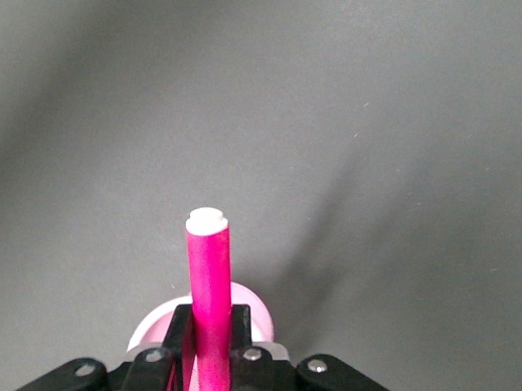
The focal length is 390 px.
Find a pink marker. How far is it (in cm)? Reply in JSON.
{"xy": [207, 225], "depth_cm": 13.8}
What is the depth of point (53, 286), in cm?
33.7
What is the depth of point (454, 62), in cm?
31.7
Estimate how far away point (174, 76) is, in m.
0.34
